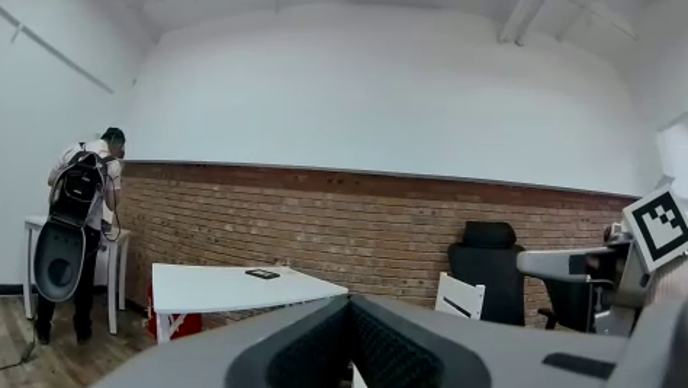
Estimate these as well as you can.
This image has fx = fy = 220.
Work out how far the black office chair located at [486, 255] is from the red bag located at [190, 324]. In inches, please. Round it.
82 inches
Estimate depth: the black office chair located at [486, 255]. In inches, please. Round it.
46 inches
